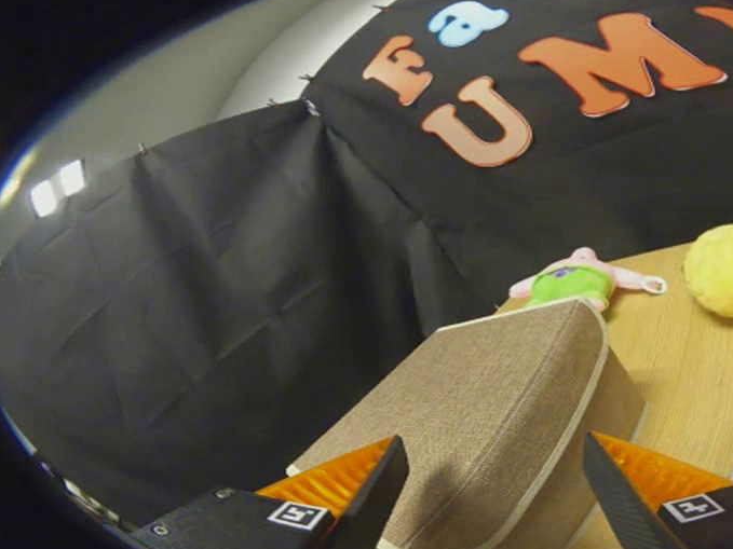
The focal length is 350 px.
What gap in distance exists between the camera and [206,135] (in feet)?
2.637

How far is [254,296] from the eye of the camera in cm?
79.4

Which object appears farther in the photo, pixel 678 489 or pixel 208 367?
pixel 208 367

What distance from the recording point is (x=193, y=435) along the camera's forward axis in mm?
673

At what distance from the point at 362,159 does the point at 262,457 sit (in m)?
0.804

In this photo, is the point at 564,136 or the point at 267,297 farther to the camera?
the point at 267,297

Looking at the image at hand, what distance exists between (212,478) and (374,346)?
0.547 meters

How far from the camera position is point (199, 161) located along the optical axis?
0.793m

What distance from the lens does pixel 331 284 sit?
85.8cm

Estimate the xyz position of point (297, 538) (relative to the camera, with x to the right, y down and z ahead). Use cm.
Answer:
(-2.1, 6.0, 6.3)

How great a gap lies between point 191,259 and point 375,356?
542 mm

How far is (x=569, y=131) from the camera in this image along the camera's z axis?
498 millimetres

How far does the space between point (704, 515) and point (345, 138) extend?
990 millimetres

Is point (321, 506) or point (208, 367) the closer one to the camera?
point (321, 506)

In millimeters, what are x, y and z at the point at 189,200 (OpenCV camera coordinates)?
(-466, -218, 773)

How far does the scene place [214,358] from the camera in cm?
73.4

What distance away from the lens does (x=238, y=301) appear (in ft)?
2.561

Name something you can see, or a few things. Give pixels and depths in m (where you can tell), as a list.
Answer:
- small plush toy (585, 279)
- booth (202, 274): 0.763 m
- storage box (483, 425)
